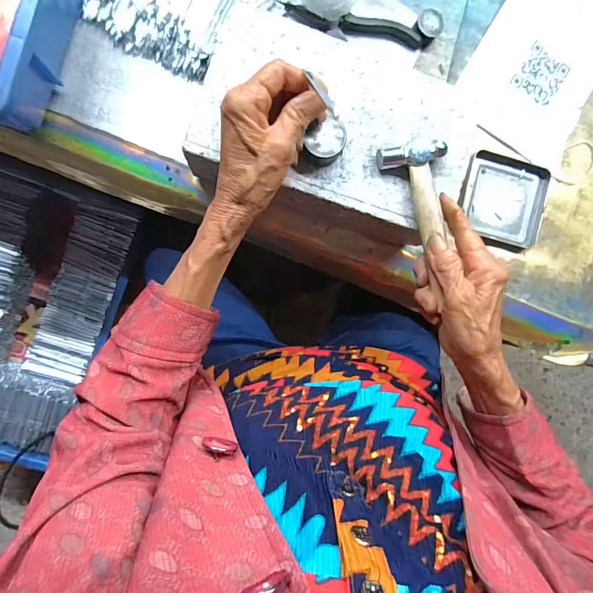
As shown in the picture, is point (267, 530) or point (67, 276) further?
point (67, 276)

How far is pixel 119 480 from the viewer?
0.767ft

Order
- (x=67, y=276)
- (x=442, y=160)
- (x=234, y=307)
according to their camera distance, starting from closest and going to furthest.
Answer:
1. (x=442, y=160)
2. (x=234, y=307)
3. (x=67, y=276)

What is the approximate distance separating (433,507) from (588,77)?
52.3 centimetres

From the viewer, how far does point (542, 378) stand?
1.019 metres

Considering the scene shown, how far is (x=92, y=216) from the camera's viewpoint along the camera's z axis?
568mm

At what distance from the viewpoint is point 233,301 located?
48.5 cm

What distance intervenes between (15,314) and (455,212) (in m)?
0.680

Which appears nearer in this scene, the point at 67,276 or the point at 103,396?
the point at 103,396

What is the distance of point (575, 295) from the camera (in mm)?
425

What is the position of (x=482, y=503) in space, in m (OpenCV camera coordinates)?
(0.123, 0.137, 0.238)

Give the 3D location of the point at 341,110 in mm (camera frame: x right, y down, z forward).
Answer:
(41, -167, 316)

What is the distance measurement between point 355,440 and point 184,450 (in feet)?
0.405

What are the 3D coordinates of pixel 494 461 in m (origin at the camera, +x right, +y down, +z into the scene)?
(0.179, 0.148, 0.323)

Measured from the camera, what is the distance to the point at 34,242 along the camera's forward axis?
59.5 cm

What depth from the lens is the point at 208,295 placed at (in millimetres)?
290

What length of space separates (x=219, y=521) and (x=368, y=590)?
0.089 metres

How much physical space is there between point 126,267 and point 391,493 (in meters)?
0.518

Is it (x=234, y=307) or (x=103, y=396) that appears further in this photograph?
(x=234, y=307)

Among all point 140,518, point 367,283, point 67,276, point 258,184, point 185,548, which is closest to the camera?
point 185,548

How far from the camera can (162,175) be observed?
1.253ft

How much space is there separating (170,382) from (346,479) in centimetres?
14.9

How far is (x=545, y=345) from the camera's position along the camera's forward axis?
43.9 centimetres
